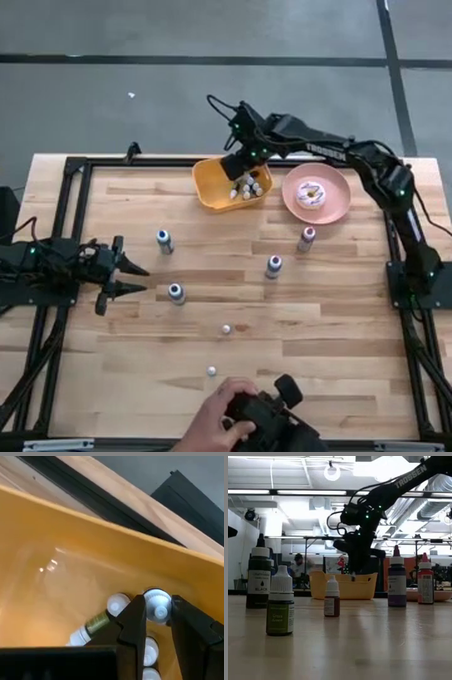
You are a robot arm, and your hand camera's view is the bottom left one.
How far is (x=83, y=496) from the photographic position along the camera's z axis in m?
0.197

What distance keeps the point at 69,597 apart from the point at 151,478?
40.25 inches

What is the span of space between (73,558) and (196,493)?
1.552 feet

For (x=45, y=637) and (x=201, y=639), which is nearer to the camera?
(x=201, y=639)

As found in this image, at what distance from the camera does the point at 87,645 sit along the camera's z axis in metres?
0.060

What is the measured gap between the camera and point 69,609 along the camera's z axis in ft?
0.645

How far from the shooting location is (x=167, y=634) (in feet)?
0.579

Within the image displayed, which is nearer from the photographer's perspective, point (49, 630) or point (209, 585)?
point (209, 585)

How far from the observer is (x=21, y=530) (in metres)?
0.186

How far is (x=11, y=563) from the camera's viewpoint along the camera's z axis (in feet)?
0.665

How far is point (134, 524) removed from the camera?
0.182 m

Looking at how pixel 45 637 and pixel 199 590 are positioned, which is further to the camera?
pixel 45 637

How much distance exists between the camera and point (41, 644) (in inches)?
7.81

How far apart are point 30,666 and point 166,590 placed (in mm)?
155

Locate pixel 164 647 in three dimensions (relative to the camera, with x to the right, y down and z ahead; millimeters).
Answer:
(46, 71, 176)

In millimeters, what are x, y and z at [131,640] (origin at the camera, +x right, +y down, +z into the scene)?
(6, 22, 61)

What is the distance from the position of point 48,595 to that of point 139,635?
0.149 metres

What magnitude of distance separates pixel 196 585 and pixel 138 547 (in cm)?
6.5

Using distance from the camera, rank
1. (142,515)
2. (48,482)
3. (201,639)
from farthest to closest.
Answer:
(48,482)
(142,515)
(201,639)

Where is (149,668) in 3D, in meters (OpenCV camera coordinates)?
(0.029, 0.078, 0.157)

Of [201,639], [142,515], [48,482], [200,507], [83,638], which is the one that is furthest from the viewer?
[200,507]

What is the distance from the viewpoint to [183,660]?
7.9cm

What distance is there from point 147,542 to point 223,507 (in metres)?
1.060
